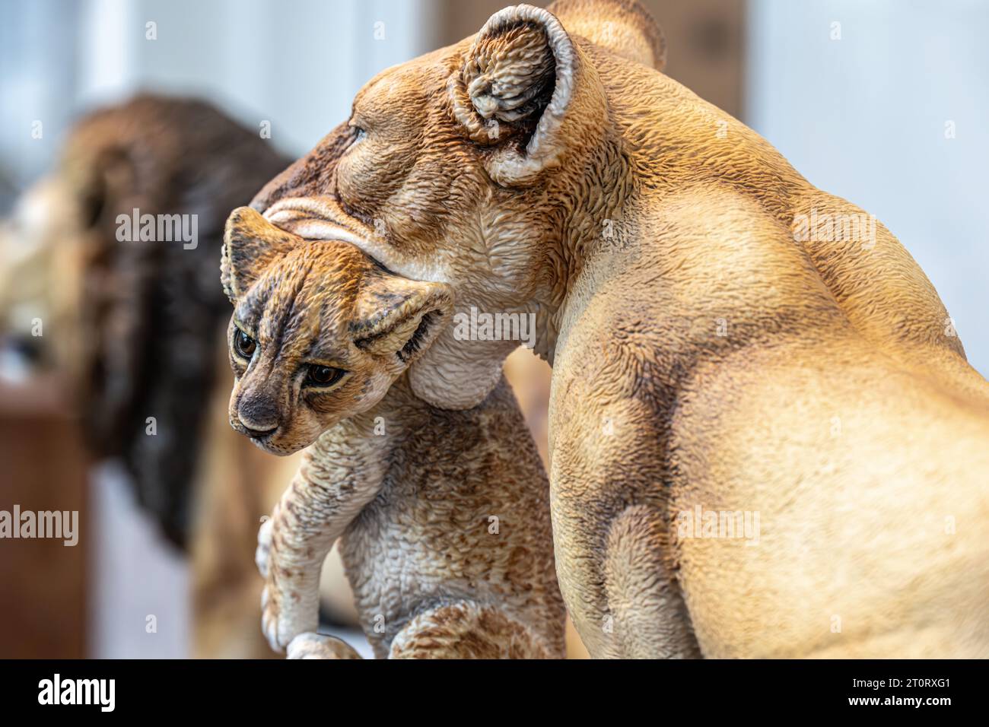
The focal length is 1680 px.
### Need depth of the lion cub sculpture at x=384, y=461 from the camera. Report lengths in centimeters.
31.3 centimeters

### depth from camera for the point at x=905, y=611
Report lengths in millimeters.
240 millimeters

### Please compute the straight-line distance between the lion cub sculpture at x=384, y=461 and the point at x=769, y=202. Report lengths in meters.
0.087 meters

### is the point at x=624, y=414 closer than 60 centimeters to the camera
Yes

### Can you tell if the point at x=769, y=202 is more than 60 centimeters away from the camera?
No

